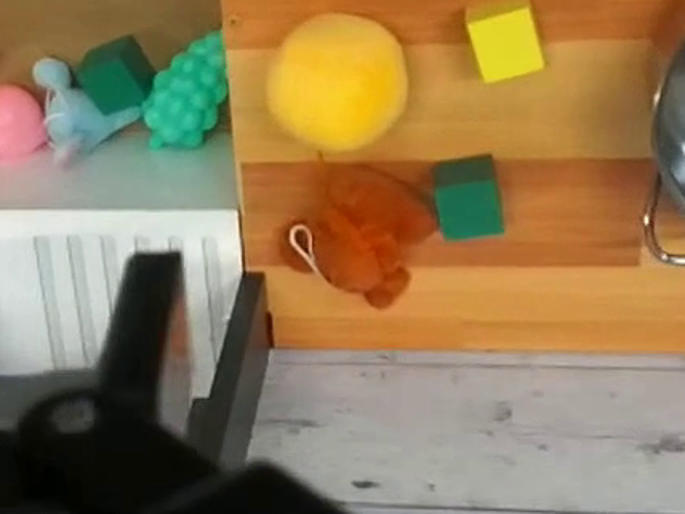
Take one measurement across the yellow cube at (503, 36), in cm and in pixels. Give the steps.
Actual size ≈ 3.5 cm
Edge pixels: (494, 0), (513, 76)
Apparent size = √((513 − 494)² + (76 − 0)²) = 78 px
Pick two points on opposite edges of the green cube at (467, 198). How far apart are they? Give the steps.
Actual size ≈ 3.8 cm
Edge pixels: (462, 159), (473, 237)
Apparent size = √((473 − 462)² + (237 − 159)²) = 79 px
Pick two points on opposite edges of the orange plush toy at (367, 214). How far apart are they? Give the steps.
Actual size ≈ 6.2 cm
Edge pixels: (332, 284), (388, 174)
Apparent size = √((388 − 332)² + (284 − 174)²) = 123 px
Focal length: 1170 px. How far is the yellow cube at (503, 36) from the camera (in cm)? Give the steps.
Distance = focal length × actual size ÷ apparent size = 1170 × 3.5 ÷ 78 = 52.5 cm
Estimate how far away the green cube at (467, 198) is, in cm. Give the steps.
Distance = focal length × actual size ÷ apparent size = 1170 × 3.8 ÷ 79 = 56.3 cm
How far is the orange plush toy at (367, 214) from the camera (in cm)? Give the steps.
Distance = focal length × actual size ÷ apparent size = 1170 × 6.2 ÷ 123 = 59.0 cm
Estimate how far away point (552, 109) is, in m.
0.57
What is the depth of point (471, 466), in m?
0.55
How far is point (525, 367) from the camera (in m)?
0.61
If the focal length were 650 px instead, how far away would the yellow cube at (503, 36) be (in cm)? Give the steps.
Distance = focal length × actual size ÷ apparent size = 650 × 3.5 ÷ 78 = 29.2 cm
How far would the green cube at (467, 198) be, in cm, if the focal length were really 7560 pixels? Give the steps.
Distance = focal length × actual size ÷ apparent size = 7560 × 3.8 ÷ 79 = 363.6 cm
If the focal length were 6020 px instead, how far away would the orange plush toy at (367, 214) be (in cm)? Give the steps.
Distance = focal length × actual size ÷ apparent size = 6020 × 6.2 ÷ 123 = 303.4 cm
